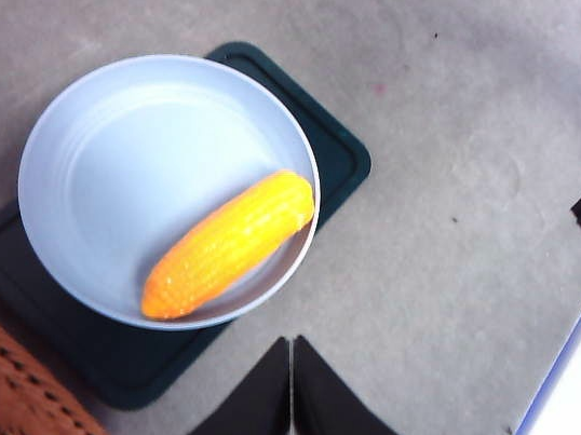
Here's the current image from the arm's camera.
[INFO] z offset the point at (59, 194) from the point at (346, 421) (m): 0.258
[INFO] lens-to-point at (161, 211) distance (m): 0.362
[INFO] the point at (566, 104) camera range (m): 0.487
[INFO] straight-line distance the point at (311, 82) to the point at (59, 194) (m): 0.226
